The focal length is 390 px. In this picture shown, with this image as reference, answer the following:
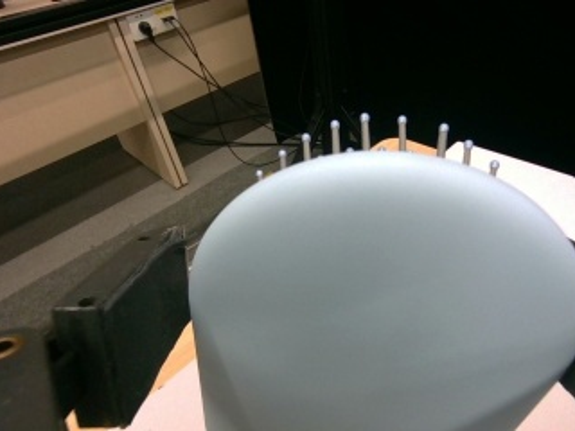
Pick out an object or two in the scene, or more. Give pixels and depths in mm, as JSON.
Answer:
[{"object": "power strip", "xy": [151, 20], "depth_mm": 1380}]

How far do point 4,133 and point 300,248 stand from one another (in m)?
1.46

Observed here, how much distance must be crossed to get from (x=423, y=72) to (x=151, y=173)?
51.29 inches

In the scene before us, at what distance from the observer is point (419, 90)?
1.11 meters

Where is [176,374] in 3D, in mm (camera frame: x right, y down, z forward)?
(-80, 116, 289)

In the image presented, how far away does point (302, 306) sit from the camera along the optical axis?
71 millimetres

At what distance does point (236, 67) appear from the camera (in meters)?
1.69

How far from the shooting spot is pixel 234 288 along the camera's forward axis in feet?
0.24

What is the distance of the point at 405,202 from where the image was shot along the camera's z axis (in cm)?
6.5

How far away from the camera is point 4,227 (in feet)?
5.54

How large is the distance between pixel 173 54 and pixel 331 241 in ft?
5.25

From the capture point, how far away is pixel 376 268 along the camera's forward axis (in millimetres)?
68

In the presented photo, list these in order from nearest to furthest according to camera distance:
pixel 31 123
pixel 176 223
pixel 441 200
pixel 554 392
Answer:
pixel 441 200, pixel 554 392, pixel 31 123, pixel 176 223

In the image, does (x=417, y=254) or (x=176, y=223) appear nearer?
(x=417, y=254)

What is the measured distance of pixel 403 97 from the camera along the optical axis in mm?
1166

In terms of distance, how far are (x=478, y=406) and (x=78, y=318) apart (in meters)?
0.07

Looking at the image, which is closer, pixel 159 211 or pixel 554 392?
pixel 554 392

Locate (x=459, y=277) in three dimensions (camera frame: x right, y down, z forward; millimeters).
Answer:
(30, 11, 67)
